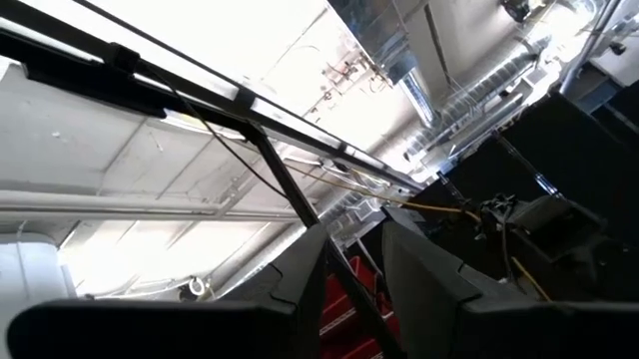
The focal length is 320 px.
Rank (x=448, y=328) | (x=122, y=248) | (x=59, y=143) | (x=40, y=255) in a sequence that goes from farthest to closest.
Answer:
1. (x=122, y=248)
2. (x=40, y=255)
3. (x=59, y=143)
4. (x=448, y=328)

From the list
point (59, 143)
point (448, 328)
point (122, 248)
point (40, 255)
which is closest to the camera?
point (448, 328)

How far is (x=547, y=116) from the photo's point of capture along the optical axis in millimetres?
2939

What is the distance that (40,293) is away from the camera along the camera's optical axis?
7.552 feet

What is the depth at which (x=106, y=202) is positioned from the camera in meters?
2.554

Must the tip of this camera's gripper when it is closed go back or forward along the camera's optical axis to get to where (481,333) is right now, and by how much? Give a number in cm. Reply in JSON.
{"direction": "back", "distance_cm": 5.8}

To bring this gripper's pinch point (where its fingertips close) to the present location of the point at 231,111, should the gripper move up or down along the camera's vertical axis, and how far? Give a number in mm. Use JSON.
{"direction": "up", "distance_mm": 221}

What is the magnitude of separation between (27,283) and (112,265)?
1.250 metres

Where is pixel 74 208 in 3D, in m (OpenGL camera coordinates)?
(-1.783, -0.187, -2.317)

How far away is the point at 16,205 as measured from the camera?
201.4 centimetres

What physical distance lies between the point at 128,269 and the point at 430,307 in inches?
171.90

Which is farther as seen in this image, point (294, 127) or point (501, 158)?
point (501, 158)

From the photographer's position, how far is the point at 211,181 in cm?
334.9

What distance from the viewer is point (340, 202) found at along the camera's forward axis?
16.509 feet

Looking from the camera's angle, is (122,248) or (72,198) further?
(122,248)

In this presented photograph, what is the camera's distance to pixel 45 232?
260.5 cm

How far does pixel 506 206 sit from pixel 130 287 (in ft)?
14.678

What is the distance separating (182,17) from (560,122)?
3.131 metres

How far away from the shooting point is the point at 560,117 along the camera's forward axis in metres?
2.898

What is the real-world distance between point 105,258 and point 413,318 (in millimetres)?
4023

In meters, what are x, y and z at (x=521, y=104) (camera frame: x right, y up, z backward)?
(2.849, 1.127, -4.619)

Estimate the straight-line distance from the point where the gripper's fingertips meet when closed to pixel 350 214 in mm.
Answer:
5056

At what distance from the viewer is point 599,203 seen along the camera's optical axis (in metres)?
2.561

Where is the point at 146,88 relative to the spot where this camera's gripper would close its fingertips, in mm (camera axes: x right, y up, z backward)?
(-356, 205, -526)

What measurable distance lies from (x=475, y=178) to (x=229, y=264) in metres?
3.751

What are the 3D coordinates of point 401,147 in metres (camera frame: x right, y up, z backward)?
(1.116, 0.503, -4.576)

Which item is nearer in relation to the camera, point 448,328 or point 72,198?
point 448,328
